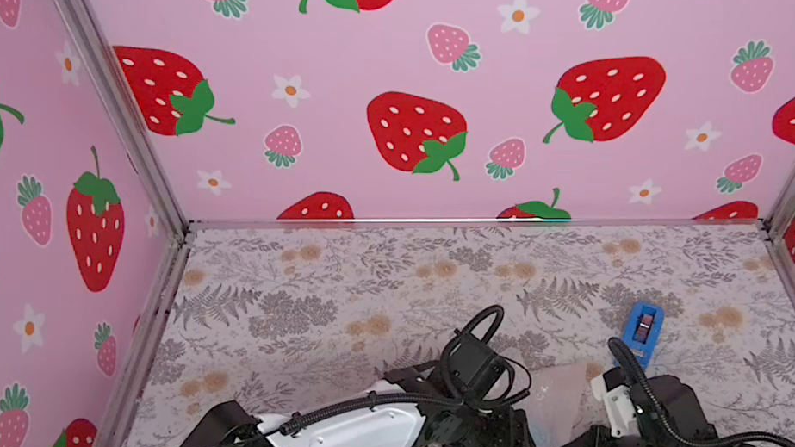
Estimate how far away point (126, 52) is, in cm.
99.5
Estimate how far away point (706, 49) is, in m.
1.01
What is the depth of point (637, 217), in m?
1.27
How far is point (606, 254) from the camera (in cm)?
120.3
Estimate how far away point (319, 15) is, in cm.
95.3
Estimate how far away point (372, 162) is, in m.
1.17
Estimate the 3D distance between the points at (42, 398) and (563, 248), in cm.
88.0
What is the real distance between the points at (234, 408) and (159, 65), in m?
0.73
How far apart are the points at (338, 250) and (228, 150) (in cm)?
26.6
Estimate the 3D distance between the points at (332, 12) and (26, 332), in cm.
62.3
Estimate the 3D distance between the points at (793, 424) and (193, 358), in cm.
96.7
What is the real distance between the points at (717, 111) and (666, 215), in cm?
24.4
